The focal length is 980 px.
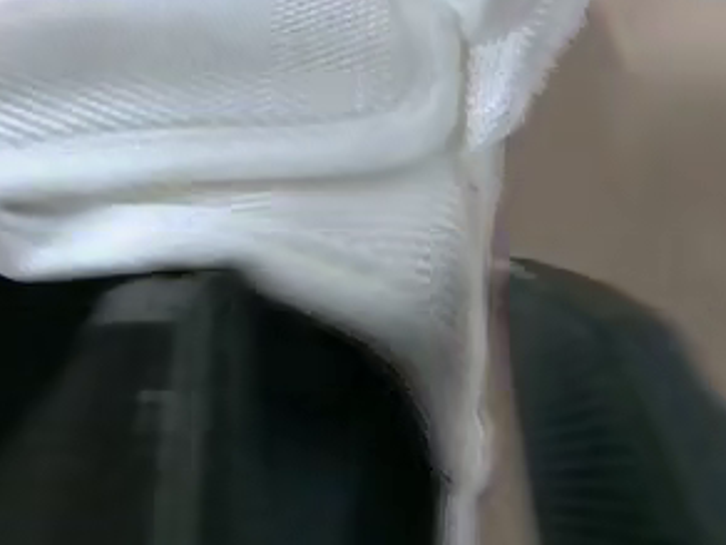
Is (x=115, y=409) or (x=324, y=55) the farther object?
(x=324, y=55)

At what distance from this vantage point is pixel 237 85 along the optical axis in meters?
0.10

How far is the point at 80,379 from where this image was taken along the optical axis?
7.1 cm

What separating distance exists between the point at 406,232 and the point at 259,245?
0.051ft

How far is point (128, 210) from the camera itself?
0.300ft

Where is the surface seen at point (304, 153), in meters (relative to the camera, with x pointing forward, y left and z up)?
(0.095, 0.006, 0.012)

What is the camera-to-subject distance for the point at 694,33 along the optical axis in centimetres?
16.7

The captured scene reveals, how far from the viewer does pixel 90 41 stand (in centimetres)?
9.9

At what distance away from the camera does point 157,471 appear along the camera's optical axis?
0.210 feet

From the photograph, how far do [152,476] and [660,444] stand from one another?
3.6cm

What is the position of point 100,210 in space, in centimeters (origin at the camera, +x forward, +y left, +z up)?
(9.1, 2.5, 0.6)

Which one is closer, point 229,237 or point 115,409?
point 115,409

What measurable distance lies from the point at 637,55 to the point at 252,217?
0.323 ft

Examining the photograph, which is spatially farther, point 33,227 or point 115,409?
point 33,227

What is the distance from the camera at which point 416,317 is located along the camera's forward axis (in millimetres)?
96

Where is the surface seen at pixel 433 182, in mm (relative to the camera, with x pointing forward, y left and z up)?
(101, -7, 9)

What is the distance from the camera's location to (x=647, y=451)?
0.237 ft

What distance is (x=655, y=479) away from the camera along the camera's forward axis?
7.1 cm

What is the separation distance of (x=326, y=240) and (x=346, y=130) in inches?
0.46

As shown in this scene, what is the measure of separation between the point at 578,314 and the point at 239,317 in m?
0.03
